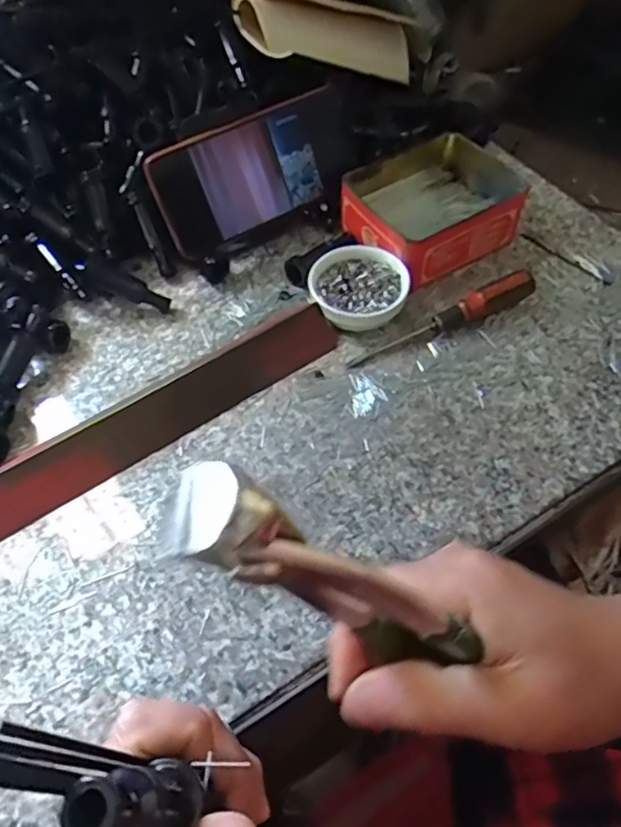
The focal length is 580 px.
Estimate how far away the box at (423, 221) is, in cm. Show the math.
Opposite edges: (360, 244), (512, 170)
Physical span across the view ≈ 13.8 cm
Apparent span = √((512 - 360)² + (244 - 170)²) = 169 px
Depth = focal length · physical span / apparent span = 580 · 13.8 / 169 = 47.4 cm
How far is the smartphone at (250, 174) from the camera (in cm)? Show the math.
Opposite edges: (162, 217), (353, 142)
Physical span across the view ≈ 16.0 cm
Apparent span = √((353 - 162)² + (217 - 142)²) = 205 px
Depth = focal length · physical span / apparent span = 580 · 16.0 / 205 = 45.3 cm
